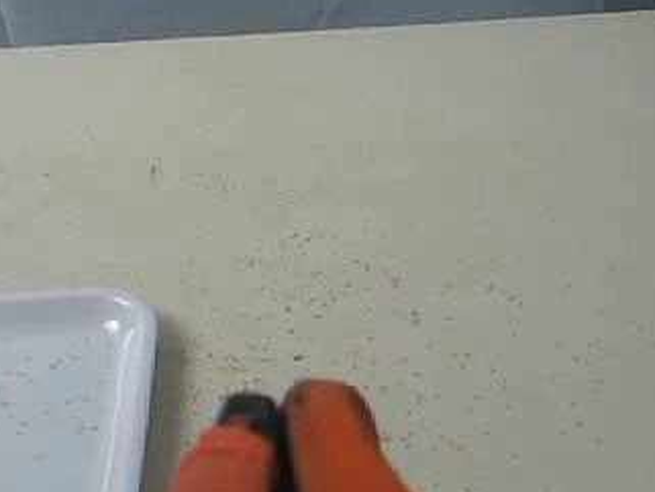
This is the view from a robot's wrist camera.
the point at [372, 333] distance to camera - 42 centimetres
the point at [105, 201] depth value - 51 centimetres
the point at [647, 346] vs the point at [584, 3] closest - The point at [647, 346]
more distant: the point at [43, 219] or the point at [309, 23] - The point at [309, 23]
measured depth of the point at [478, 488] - 35 centimetres
